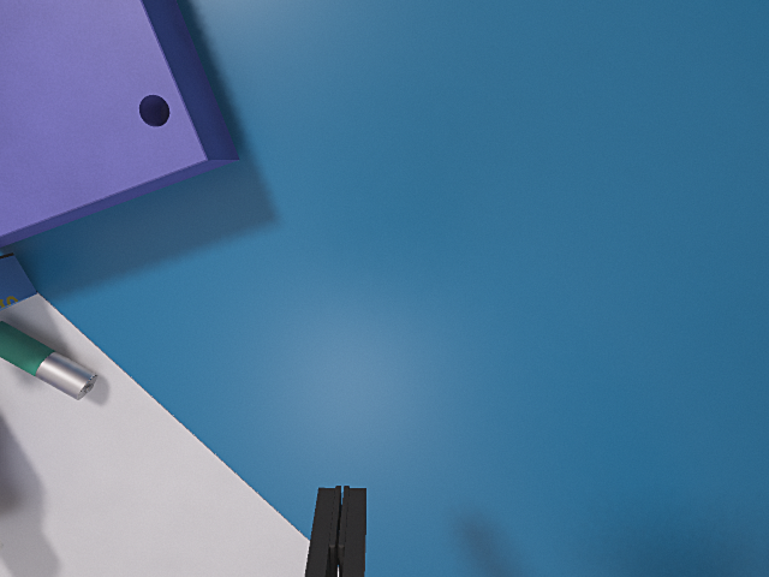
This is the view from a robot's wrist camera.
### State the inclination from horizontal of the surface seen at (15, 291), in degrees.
90 deg

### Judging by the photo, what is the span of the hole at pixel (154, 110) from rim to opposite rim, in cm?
1 cm

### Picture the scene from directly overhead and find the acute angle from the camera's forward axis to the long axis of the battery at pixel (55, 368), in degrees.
61 deg

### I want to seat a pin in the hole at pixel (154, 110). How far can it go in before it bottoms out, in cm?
2 cm

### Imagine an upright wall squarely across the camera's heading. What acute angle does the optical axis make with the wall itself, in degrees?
14 deg

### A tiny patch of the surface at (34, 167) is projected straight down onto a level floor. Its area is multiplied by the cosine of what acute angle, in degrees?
0 deg

